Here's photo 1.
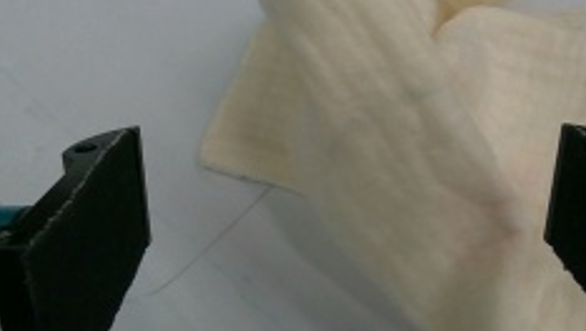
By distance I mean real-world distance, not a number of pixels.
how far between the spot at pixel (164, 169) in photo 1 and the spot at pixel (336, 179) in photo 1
85 mm

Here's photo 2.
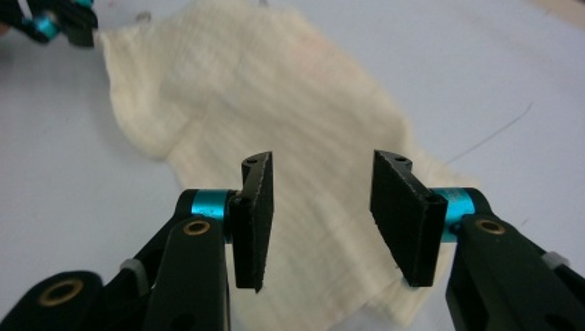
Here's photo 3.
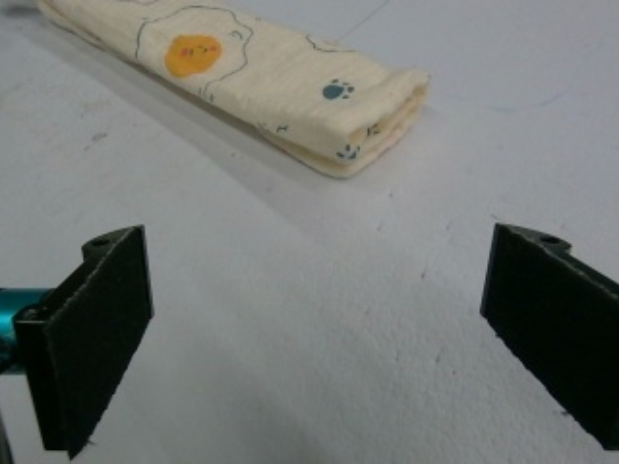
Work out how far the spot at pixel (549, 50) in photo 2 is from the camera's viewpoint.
253 mm

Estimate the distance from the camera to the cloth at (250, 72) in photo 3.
213 mm

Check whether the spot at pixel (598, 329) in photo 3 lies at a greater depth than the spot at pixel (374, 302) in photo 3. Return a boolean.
false

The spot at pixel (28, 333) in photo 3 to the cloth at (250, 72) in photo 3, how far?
182 mm

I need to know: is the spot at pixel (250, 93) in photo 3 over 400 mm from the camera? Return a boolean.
false

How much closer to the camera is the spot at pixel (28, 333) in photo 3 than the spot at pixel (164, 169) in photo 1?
144 mm

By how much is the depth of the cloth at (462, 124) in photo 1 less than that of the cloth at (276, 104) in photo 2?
107 mm

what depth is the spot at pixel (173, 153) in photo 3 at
217 mm

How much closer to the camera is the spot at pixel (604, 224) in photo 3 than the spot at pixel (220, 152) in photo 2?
40 mm

